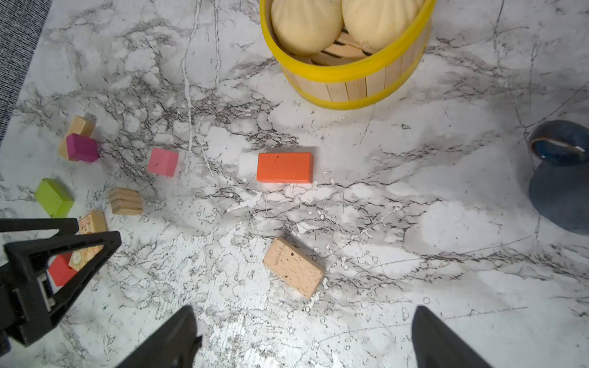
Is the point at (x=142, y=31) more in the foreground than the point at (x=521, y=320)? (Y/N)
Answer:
N
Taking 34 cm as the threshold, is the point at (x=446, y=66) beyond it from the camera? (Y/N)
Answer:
N
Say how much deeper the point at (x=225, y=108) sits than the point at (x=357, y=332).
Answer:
8.6 cm
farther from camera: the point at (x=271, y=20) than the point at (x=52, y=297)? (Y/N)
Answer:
Y
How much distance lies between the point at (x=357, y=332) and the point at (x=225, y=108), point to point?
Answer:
28.0 cm
